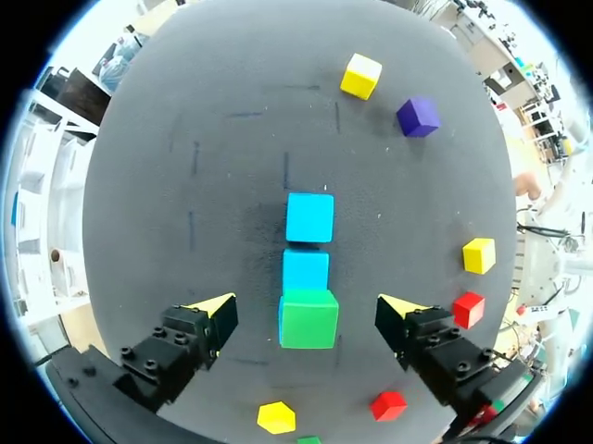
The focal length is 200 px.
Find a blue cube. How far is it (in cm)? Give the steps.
Position in the image: (309, 217)
Endpoints: (309, 241), (311, 193)
Size in the image = sqrt((311 - 309)^2 + (241 - 193)^2) = 48 px
Physical size: about 3.2 cm
Distance from the camera = focal length * physical size / size in the image = 200 * 3.2 / 48 = 13.3 cm
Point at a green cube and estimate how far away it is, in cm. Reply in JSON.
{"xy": [308, 312], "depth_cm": 9.8}
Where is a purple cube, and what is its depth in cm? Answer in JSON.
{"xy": [417, 116], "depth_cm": 13.5}
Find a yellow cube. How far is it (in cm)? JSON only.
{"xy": [363, 71], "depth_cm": 13.0}
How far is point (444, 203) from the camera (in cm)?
16.7
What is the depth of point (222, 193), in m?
0.15
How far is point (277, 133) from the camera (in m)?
0.16
